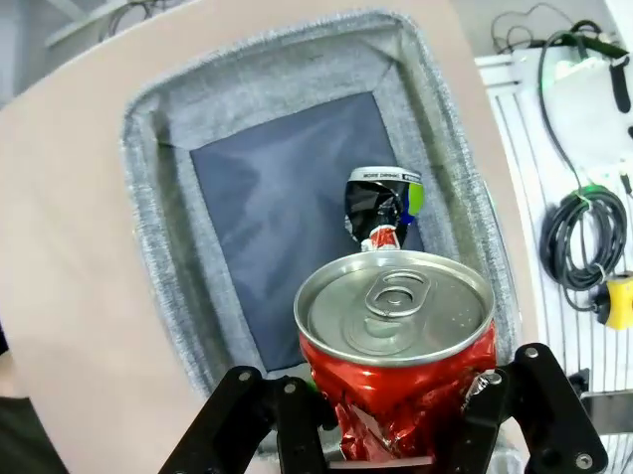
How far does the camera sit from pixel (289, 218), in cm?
29.5 centimetres

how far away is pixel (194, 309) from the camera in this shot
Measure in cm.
27.5 centimetres

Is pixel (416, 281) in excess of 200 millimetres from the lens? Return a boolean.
false

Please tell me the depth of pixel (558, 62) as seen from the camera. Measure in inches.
15.1 inches

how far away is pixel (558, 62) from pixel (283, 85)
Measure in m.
0.401 metres

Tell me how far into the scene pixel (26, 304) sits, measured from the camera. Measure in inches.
12.0 inches

